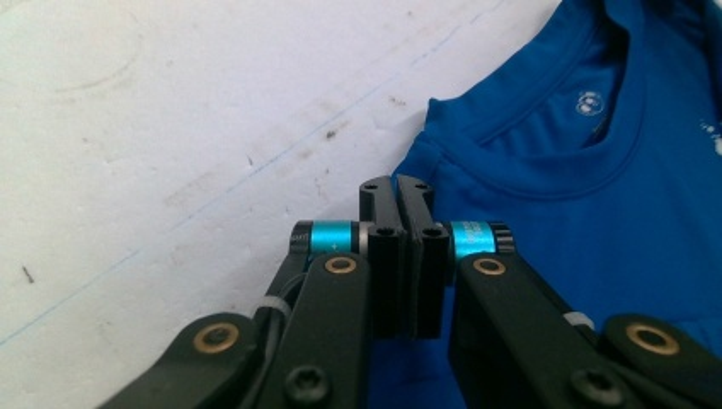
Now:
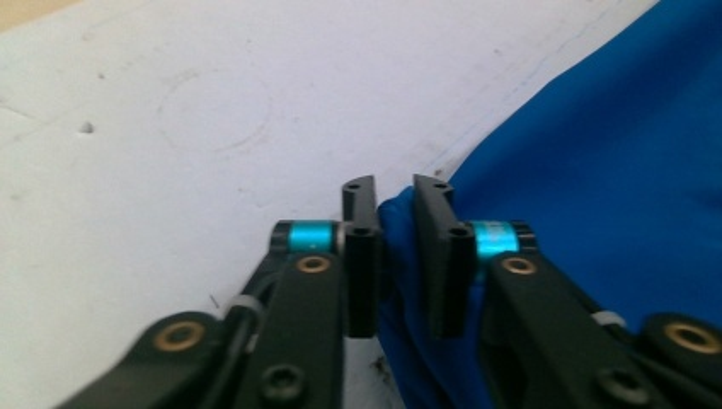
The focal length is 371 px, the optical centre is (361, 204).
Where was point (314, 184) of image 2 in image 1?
[182, 139]
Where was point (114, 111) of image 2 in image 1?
out of view
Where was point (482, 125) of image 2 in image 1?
[385, 88]
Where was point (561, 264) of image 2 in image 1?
hidden
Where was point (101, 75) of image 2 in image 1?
out of view
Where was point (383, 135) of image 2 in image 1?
[274, 90]
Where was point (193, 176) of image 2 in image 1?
[20, 119]
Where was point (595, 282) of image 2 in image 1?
hidden
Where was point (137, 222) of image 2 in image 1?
out of view
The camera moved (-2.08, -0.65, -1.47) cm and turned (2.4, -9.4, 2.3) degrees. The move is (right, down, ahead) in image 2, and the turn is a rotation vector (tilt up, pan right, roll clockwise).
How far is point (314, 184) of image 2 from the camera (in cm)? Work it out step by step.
Match in image 1: (182, 139)
Lens distortion: small
Corrected for the turn = (182, 139) rotated by (-2.4, 9.4, -2.3) degrees = (251, 164)
Shift in x = 251 - 314 = -63 px
Pixels from centre = 251 - 361 = -110 px
Depth = (focal length * move right - pixels from centre * move ahead) / shift = (371 * (-2.08) - (-110) * (-1.47)) / (-63) = (-771.68 - 161.7) / (-63) = -933.38 / (-63) = 14.8 cm
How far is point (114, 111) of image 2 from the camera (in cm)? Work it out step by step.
Match in image 1: out of view, so can't triangulate
Depth: about 16.4 cm
